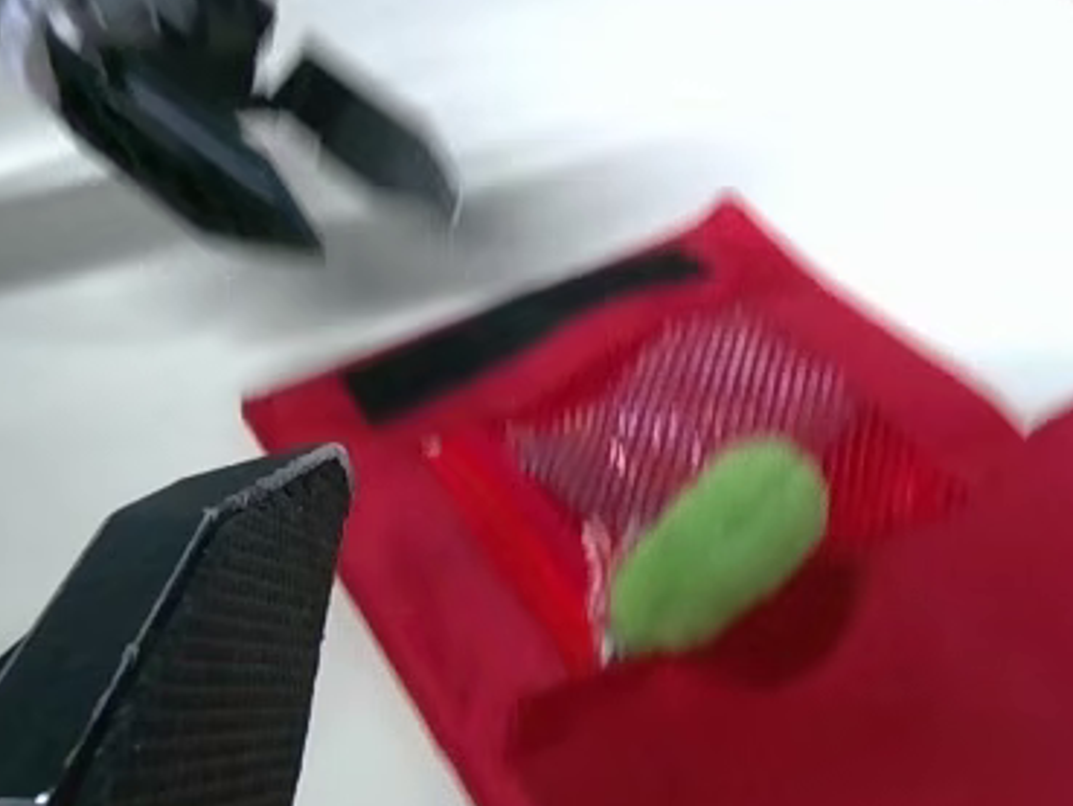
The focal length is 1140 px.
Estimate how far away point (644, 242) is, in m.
0.388
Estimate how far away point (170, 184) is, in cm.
30.5
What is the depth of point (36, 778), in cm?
5.7
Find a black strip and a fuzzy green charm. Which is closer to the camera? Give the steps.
Black strip: pixel (408, 376), depth: about 33.6 cm
Fuzzy green charm: pixel (742, 528), depth: about 21.7 cm
Compare the depths: 21.7 < 33.6
Answer: fuzzy green charm
